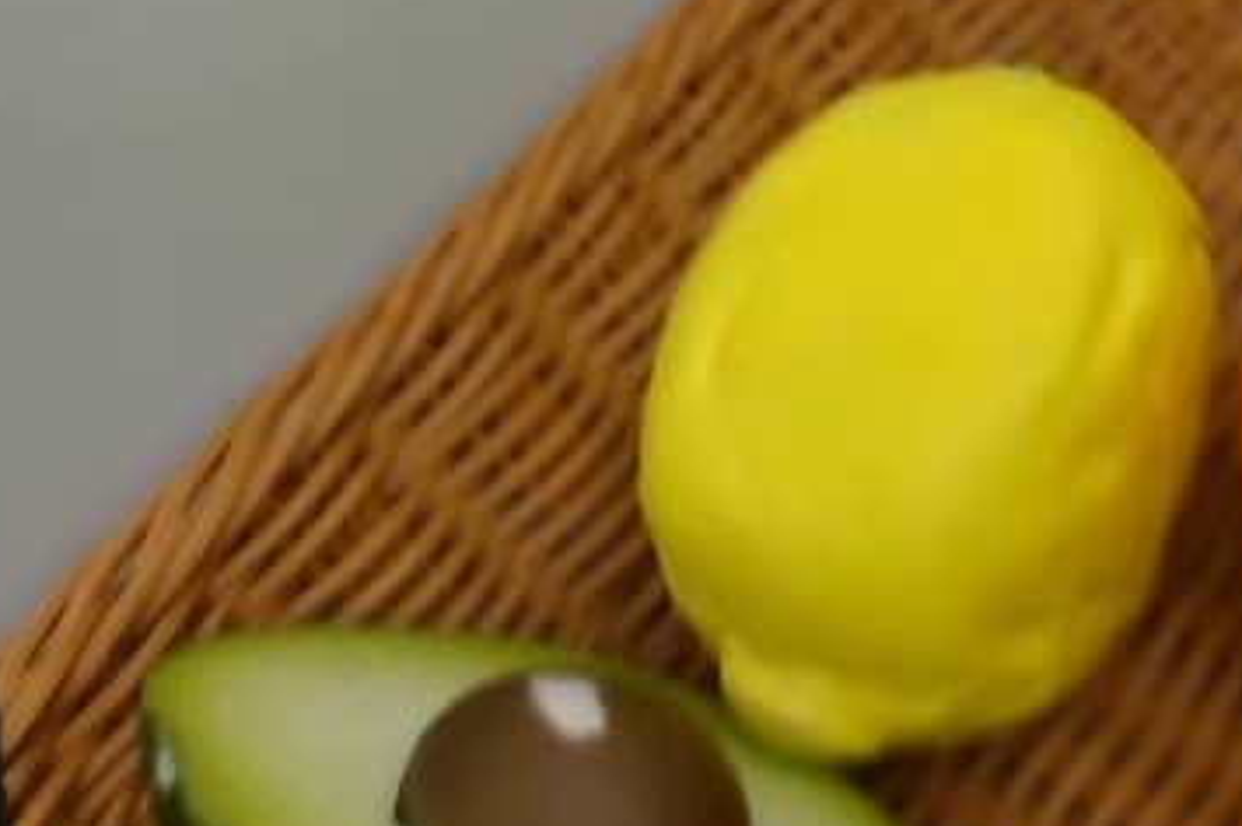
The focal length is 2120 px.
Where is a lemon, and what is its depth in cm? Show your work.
Pixel: (935, 362)
Edge pixels: (844, 757), (1003, 68)
Apparent size = √((1003 - 844)² + (757 - 68)²) = 707 px
Real size ≈ 7.9 cm
Distance = focal length · real size / apparent size = 2120 · 7.9 / 707 = 23.7 cm
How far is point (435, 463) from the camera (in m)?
0.259
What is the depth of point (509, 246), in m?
0.261
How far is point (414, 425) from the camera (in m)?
0.259
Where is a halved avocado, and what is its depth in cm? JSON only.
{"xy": [281, 736], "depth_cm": 22.0}
